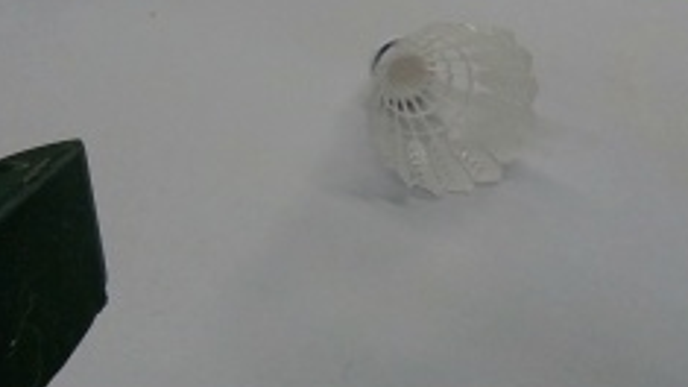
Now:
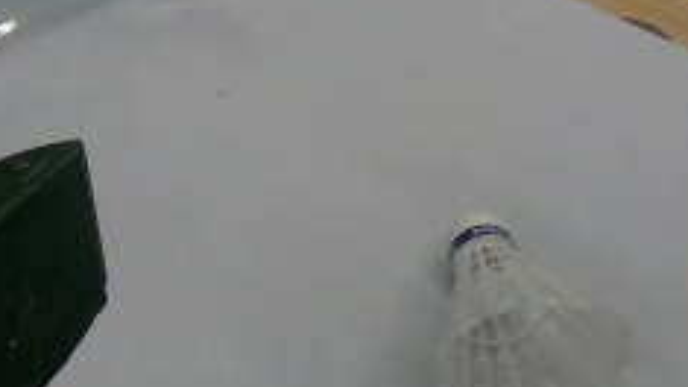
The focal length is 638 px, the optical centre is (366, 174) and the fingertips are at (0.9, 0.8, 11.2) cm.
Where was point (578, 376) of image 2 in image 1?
[503, 138]
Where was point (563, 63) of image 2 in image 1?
out of view
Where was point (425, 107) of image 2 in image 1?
[342, 3]
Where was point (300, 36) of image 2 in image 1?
out of view
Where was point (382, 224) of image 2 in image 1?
[310, 76]
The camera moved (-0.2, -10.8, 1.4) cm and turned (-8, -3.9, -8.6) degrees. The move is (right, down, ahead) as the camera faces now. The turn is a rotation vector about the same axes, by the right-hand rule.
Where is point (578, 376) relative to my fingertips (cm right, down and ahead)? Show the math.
Match in image 1: (503, 138)
Lens distortion: small
Corrected for the turn = (503, 138) rotated by (8, 3.9, 8.6) degrees = (562, 71)
Disparity in y = 71 - 376 = -305 px
Pixels from centre = 71 - 174 = -103 px
Depth = (focal length * move down - pixels from centre * move ahead) / disparity = (638 * (-10.8) - (-103) * 1.4) / (-305) = (-6890.4 - (-144.2)) / (-305) = -6746.2 / (-305) = 22.1 cm
Right of the camera = (x - centre x) * depth / focal length = (578 - 366) * 22.1 / 638 = 7.3 cm
Down from the camera = (y - centre y) * depth / focal length = (376 - 174) * 22.1 / 638 = 7.0 cm
From the fingertips = (right, down, depth) - fingertips = (7.3, 7.0, 22.1) - (0.9, 0.8, 11.2) = (6.4, 6.2, 10.9) cm
Between the fingers? no
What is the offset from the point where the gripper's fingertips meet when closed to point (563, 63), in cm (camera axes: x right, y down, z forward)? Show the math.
Match in image 1: out of view, so can't triangulate
Depth by eye ~ 34.7 cm
Right of the camera = (x - centre x) * depth / focal length = (563 - 366) * 34.7 / 638 = 10.7 cm
Down from the camera = (y - centre y) * depth / focal length = (63 - 174) * 34.7 / 638 = -6.0 cm
From the fingertips = (right, down, depth) - fingertips = (10.7, -6.0, 34.7) - (0.9, 0.8, 11.2) = (9.8, -6.8, 23.5) cm
Between the fingers? no
